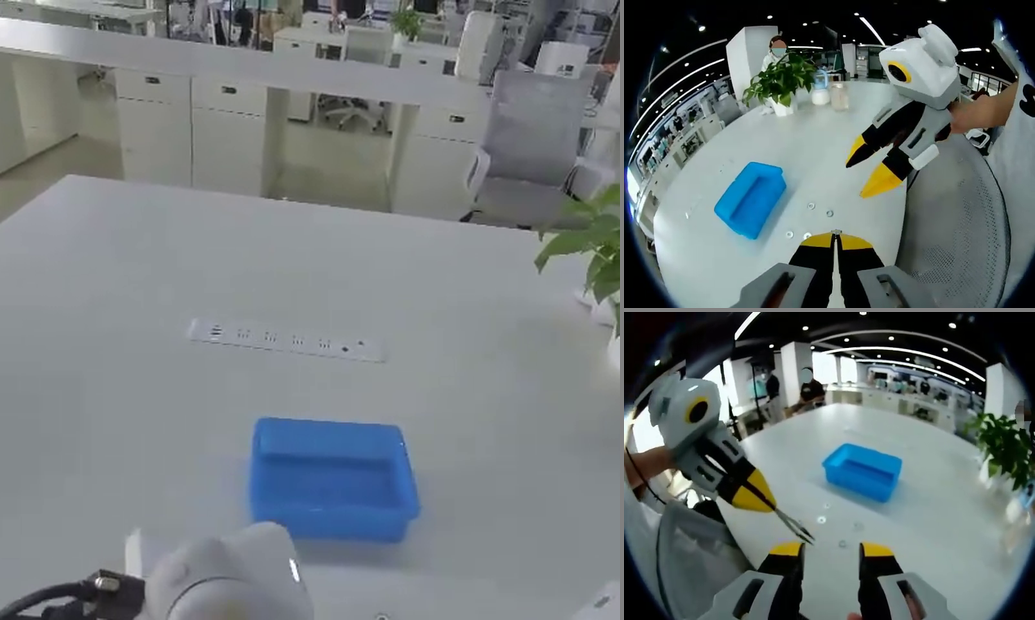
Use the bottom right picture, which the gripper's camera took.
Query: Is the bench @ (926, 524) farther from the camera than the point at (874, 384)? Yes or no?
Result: no
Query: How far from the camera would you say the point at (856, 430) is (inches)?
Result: 23.5 inches
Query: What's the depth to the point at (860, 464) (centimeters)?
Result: 38.8 centimeters
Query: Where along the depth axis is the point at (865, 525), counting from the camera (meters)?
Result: 0.245 meters
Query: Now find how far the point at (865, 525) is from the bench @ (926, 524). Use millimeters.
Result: 138 millimeters
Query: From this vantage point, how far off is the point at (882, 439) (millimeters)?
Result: 519 millimeters
